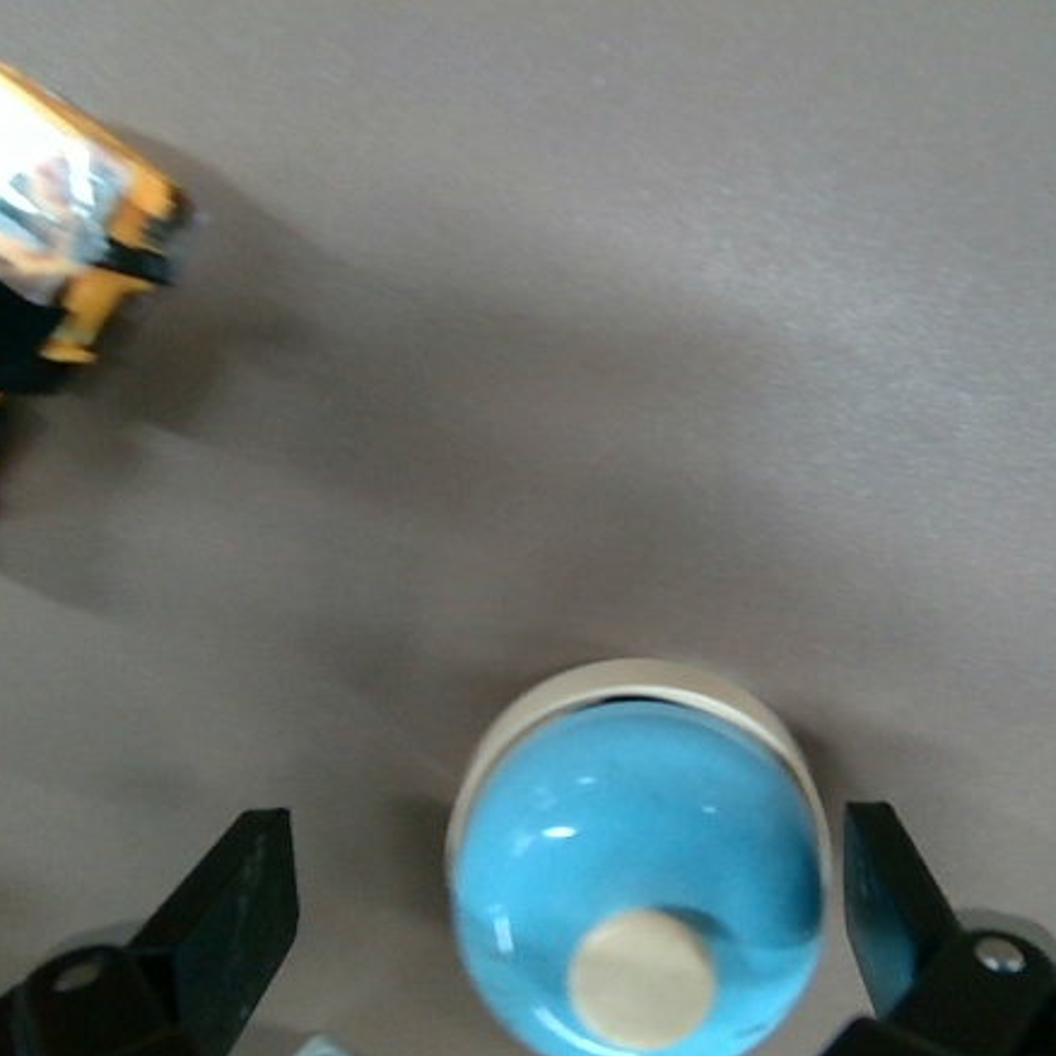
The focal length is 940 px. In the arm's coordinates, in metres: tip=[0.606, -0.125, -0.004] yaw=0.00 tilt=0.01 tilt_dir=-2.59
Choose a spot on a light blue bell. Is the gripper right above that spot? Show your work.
Light blue bell: at (637, 878)
Spot straight below the gripper: (568, 823)
Offset right in the picture: about 0.012 m
Offset up in the picture: about 0.009 m (measured in the arm's xy plane; from this camera angle, the point appears below the landing spot)
Picture right, in the arm's axes = (cos(yaw), sin(yaw)) = (cos(0.00), sin(0.00)) = (1.000, 0.000)
Picture up, in the arm's axes = (-sin(yaw), cos(yaw)) = (0.000, 1.000)
Move = offset right * picture right + offset up * picture up = 0.012 * (1.000, 0.000) + 0.009 * (0.000, 1.000) = (0.012, 0.009) m
Target = tip + move = (0.606, -0.125) + (0.012, 0.009) = (0.618, -0.116) m
Distance to move = sqrt(0.012^2 + 0.009^2) = 0.015 m
Lined up (within 0.02 m)? 0.015 < 0.02, so yes
